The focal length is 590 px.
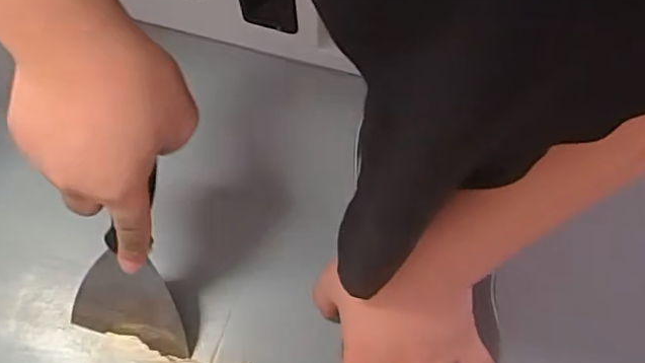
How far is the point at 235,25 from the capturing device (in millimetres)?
505

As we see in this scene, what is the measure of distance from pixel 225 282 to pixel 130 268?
0.307 feet

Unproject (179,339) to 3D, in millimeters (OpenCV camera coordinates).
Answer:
(-107, 119, 443)

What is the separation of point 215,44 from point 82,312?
0.798 feet

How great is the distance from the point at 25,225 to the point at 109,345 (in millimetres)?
115

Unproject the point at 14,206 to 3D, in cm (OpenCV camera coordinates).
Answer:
(-24.0, 2.0, 46.8)

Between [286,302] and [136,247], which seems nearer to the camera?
[136,247]

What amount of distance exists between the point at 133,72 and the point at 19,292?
254 millimetres

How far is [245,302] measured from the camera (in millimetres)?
464

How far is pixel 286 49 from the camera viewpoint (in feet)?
1.665

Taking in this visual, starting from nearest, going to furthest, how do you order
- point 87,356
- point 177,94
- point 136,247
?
point 177,94, point 136,247, point 87,356

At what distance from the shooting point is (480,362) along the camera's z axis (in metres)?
0.390

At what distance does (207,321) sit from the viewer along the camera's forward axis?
0.456m

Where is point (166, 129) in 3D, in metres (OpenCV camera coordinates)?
(-0.084, -0.028, 0.324)

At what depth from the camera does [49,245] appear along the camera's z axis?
0.467 meters

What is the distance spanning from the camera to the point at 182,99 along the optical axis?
332mm

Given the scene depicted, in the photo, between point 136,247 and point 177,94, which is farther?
point 136,247

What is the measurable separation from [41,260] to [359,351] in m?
0.267

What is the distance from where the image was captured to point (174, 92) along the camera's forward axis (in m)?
0.325

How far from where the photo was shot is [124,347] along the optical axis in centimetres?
44.5

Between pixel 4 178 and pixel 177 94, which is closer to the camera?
pixel 177 94

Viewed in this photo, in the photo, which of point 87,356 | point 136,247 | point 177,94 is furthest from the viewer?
point 87,356

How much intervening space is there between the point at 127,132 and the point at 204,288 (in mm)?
192
